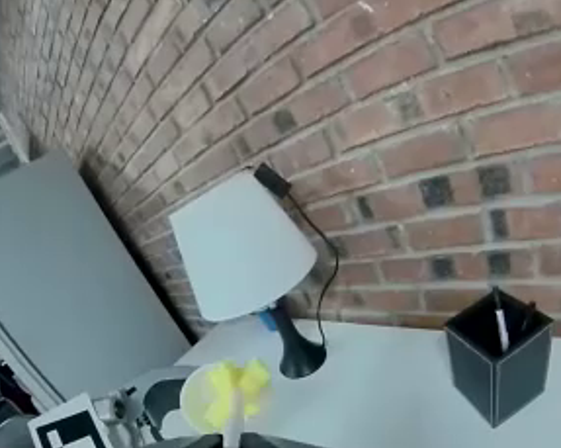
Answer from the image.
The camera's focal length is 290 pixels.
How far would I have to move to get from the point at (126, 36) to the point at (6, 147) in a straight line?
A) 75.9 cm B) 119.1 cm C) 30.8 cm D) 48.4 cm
B)
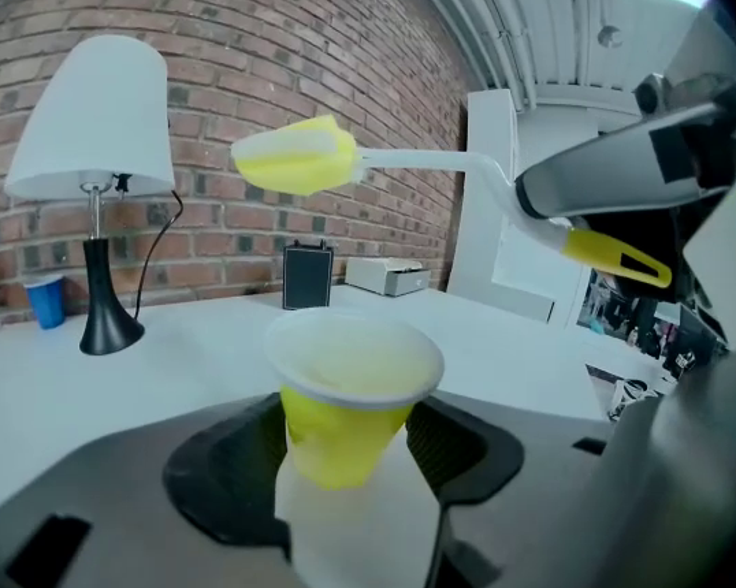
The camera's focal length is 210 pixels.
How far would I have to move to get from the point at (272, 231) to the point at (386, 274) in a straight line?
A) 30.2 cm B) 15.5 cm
A)
